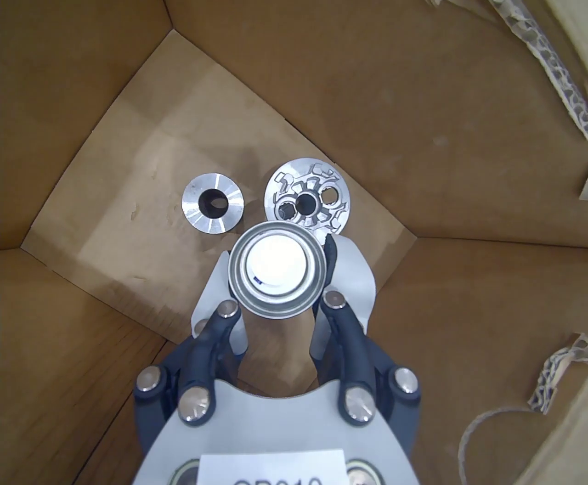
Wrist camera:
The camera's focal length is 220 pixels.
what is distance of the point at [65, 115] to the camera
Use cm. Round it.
Somewhere near 14 cm.
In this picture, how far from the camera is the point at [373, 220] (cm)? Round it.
Depth: 22 cm.
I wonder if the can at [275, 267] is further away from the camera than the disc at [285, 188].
nope
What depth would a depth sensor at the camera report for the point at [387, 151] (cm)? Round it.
Approximately 15 cm.
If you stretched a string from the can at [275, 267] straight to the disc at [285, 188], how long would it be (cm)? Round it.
Just about 9 cm.
